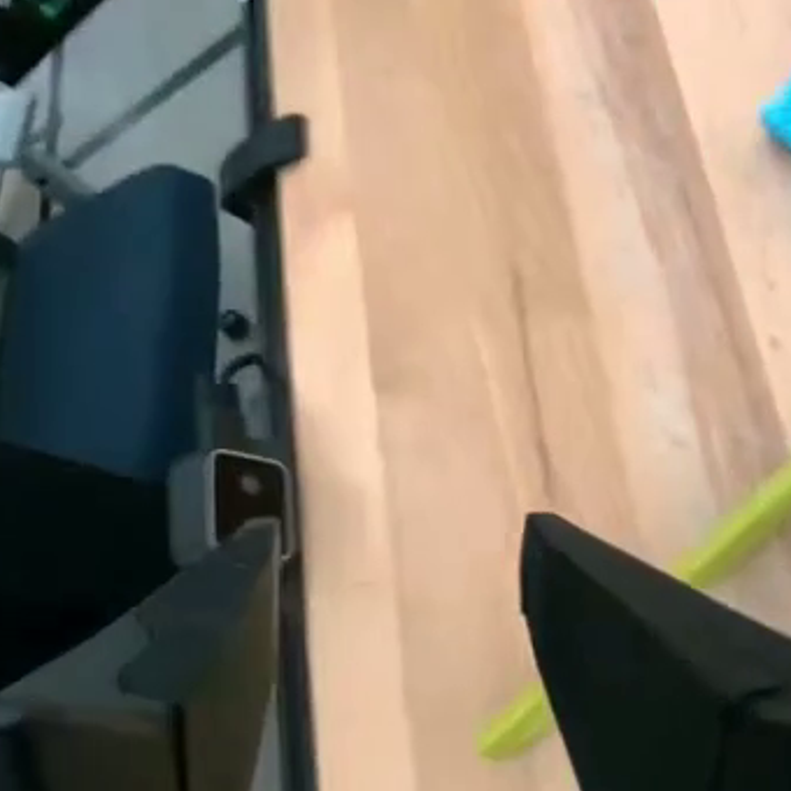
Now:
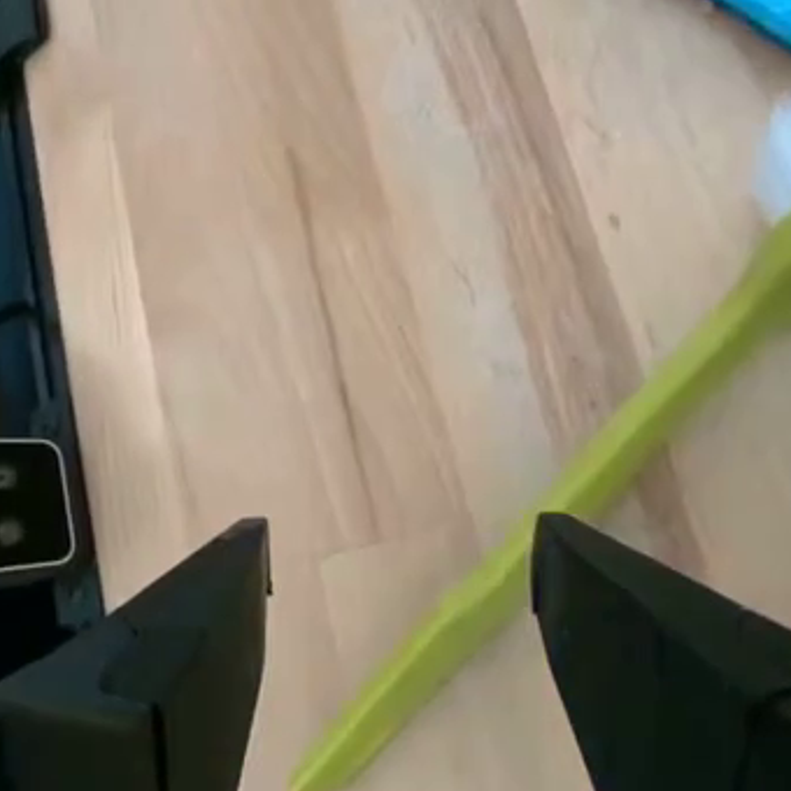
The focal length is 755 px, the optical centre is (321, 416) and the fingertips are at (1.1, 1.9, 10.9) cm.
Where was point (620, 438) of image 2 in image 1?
[769, 500]
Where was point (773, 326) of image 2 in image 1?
out of view
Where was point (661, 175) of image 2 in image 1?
out of view
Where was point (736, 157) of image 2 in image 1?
out of view
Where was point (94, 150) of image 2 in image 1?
[338, 246]
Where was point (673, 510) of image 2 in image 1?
out of view
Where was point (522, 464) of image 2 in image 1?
[687, 513]
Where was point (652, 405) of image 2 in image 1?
out of view
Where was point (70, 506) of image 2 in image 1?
[291, 519]
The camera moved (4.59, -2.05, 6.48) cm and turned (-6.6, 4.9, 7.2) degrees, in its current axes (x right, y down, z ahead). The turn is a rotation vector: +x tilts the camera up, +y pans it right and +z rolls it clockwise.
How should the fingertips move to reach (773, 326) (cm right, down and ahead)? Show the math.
Same point in image 1: out of view, so can't triangulate
Estimated depth ≈ 12.8 cm
Right of the camera = (x − centre x) × depth ÷ focal length = (773 − 321) × 12.8 ÷ 755 = 7.7 cm
Down from the camera = (y − centre y) × depth ÷ focal length = (326 − 416) × 12.8 ÷ 755 = -1.5 cm
Offset = (right, down, depth) − fingertips = (7.7, -1.5, 12.8) − (1.1, 1.9, 10.9) = (6.6, -3.4, 1.9) cm
Between the fingers? no
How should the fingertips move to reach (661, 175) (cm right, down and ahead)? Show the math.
Same point in image 1: out of view, so can't triangulate
Estimated depth ≈ 15.2 cm
Right of the camera = (x − centre x) × depth ÷ focal length = (661 − 321) × 15.2 ÷ 755 = 6.8 cm
Down from the camera = (y − centre y) × depth ÷ focal length = (175 − 416) × 15.2 ÷ 755 = -4.9 cm
Offset = (right, down, depth) − fingertips = (6.8, -4.9, 15.2) − (1.1, 1.9, 10.9) = (5.7, -6.8, 4.3) cm
Between the fingers? no
